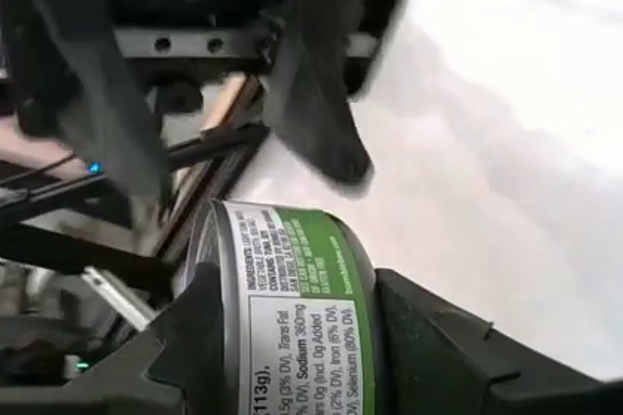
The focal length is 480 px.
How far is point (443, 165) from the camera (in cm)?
31.1
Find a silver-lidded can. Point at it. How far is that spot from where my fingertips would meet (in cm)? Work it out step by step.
Where the fingertips would meet: pixel (301, 287), depth ≈ 10.9 cm
Silver-lidded can: pixel (308, 414), depth ≈ 8.4 cm
Ahead = object depth - fingertip depth = 8.4 - 10.9 = -2.5 cm
Right of the fingertips ≈ -0.1 cm
Down from the fingertips ≈ 1.8 cm
Straight-line distance = sqrt(ahead^2 + right^2 + down^2) = sqrt((-2.5)^2 + (-0.1)^2 + 1.8^2) = 3.1 cm
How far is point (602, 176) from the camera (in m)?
0.23
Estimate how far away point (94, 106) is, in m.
0.13
